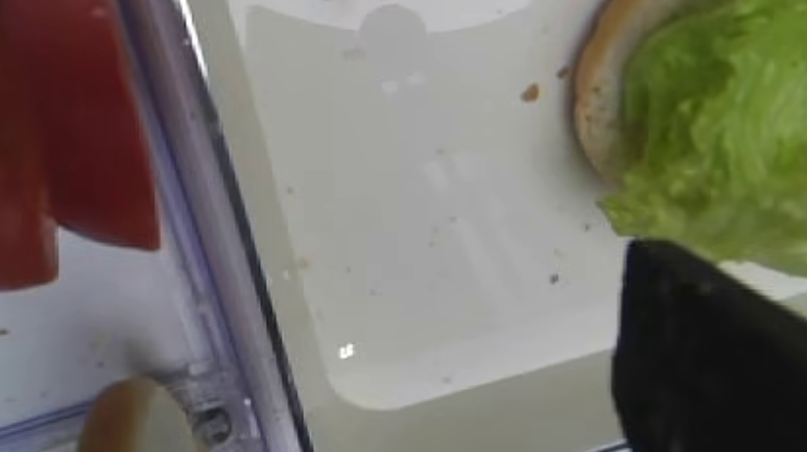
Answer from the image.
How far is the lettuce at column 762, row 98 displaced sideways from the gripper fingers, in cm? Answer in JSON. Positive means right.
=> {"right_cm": 10.5}
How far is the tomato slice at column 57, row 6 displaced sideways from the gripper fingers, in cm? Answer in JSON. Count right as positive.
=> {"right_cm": -3.2}
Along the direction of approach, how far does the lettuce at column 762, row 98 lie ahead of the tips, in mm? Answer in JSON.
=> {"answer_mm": 89}
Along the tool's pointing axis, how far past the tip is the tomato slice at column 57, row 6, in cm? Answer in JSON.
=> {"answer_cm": 3.2}
